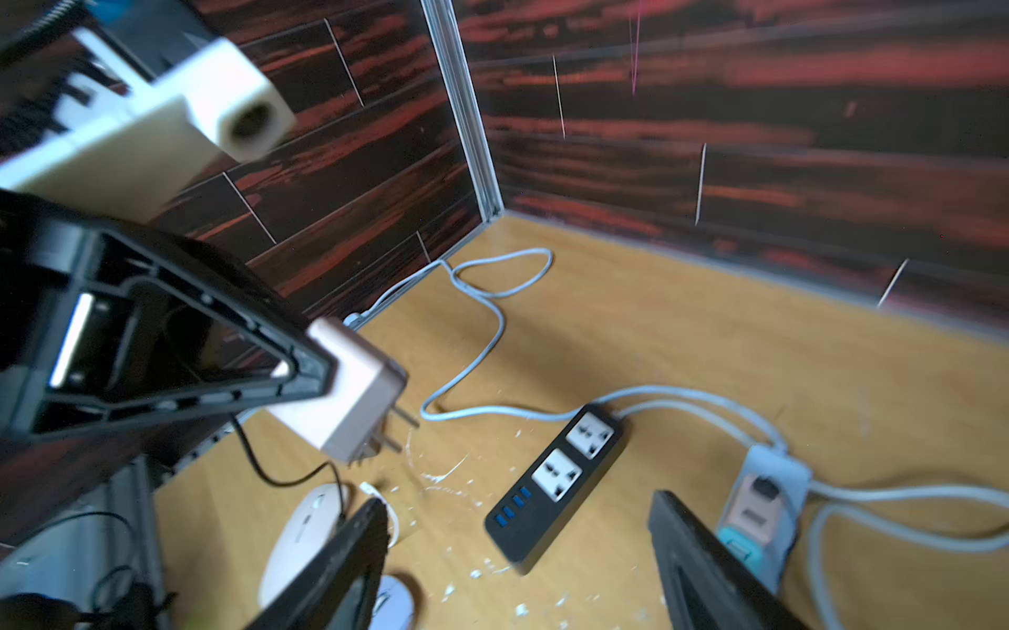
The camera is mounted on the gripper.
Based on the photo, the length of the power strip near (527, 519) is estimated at 15.4 centimetres.
